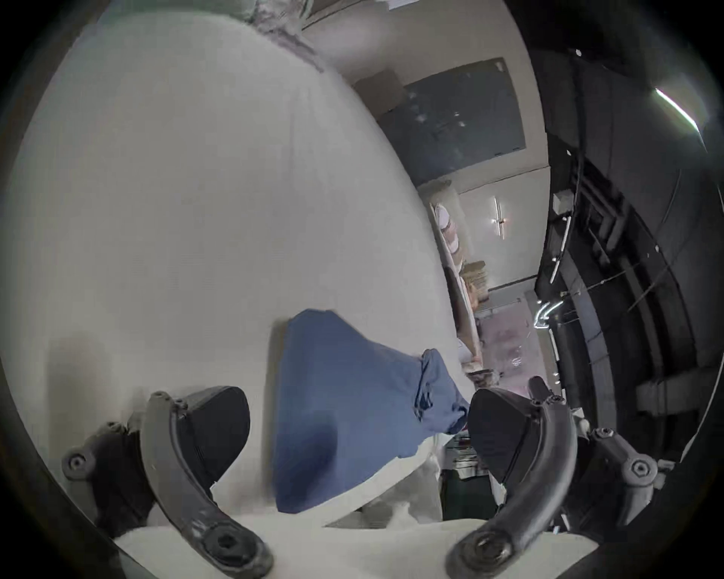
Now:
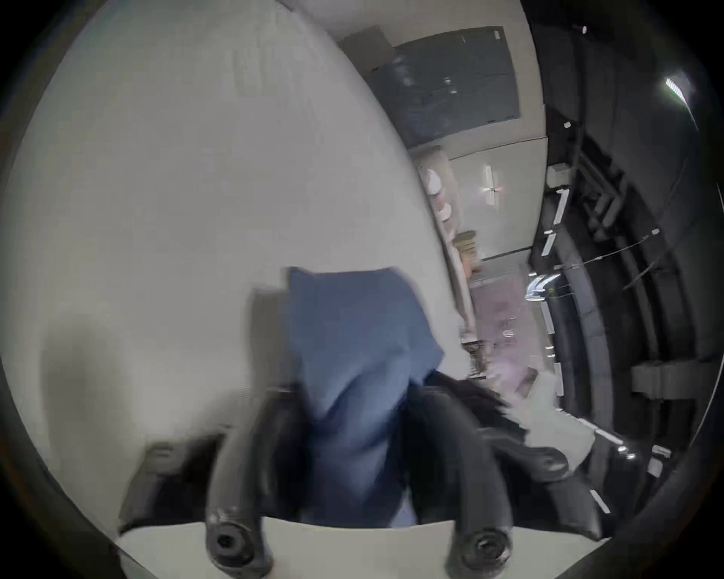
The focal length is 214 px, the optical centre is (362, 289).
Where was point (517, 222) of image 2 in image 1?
[524, 252]
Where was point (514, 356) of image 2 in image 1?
[521, 383]
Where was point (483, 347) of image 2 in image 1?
[490, 377]
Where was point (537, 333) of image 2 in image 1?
[543, 361]
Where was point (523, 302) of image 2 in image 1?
[531, 330]
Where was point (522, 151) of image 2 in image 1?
[527, 181]
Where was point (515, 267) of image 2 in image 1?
[522, 296]
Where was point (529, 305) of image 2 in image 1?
[536, 332]
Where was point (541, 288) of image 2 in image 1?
[546, 316]
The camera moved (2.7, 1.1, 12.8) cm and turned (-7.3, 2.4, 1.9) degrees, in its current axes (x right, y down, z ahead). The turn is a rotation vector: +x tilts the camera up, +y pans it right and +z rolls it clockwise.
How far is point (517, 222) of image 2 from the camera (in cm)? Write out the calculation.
In image 1: (524, 252)
Lens distortion: too large to triangulate
Estimated depth ≈ 395.9 cm
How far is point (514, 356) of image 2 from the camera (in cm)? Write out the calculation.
In image 1: (521, 383)
Lens distortion: too large to triangulate
Estimated depth ≈ 538.7 cm
